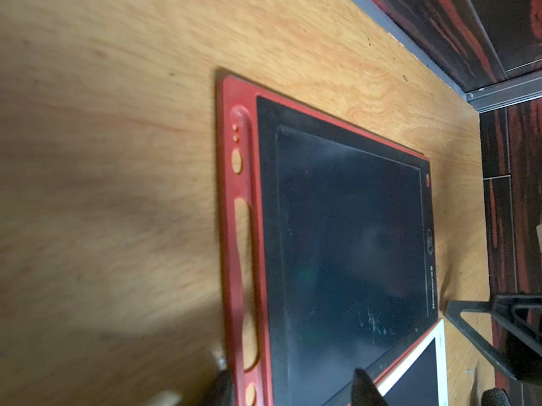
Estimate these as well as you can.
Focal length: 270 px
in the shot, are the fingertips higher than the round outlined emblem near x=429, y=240 No.
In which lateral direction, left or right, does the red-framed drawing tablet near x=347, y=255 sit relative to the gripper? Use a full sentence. Aligning the TCP with the red-framed drawing tablet near x=347, y=255 requires a shift to the right.
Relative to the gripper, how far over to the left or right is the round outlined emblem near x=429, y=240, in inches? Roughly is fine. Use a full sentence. The left/right displacement of the round outlined emblem near x=429, y=240 relative to the tool tip is 5 in to the right.
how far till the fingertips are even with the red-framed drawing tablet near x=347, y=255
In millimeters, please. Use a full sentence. Moving straight along its axis, the tool tip reaches the level of the red-framed drawing tablet near x=347, y=255 after 63 mm.
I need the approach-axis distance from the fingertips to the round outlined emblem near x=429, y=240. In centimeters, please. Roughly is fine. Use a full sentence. The gripper's remaining advance to be level with the round outlined emblem near x=429, y=240 is 16 cm.
